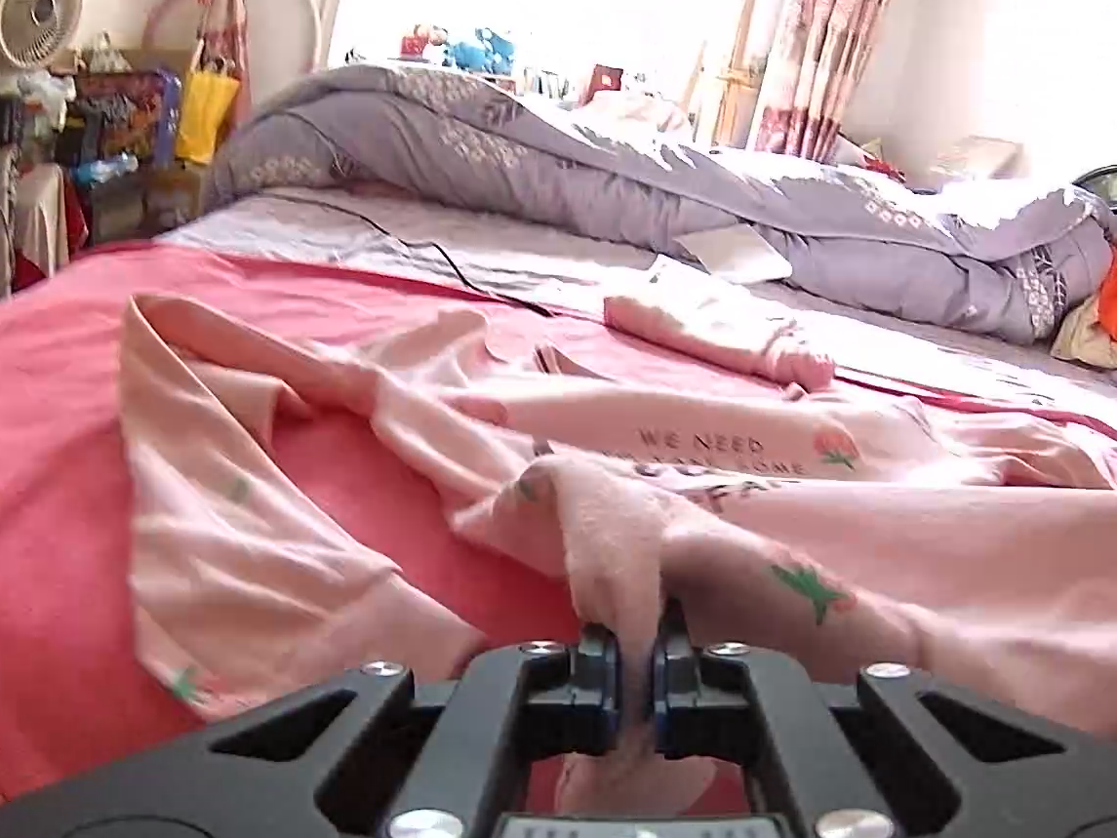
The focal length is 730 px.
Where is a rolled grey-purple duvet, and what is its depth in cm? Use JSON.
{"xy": [642, 172], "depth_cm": 117.2}
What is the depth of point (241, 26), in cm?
197.5
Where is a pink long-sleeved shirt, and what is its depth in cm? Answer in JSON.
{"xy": [983, 552], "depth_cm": 18.0}
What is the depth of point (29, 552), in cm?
18.4
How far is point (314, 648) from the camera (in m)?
0.191
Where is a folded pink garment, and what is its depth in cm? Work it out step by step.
Position in the image: (720, 328)
Endpoints: (617, 288), (832, 362)
Span in the image = √((832 − 617)² + (362 − 288)²) = 227 px
Actual span ≈ 21.0 cm
Depth = focal length × actual span / span in the image = 730 × 21.0 / 227 = 67.5 cm
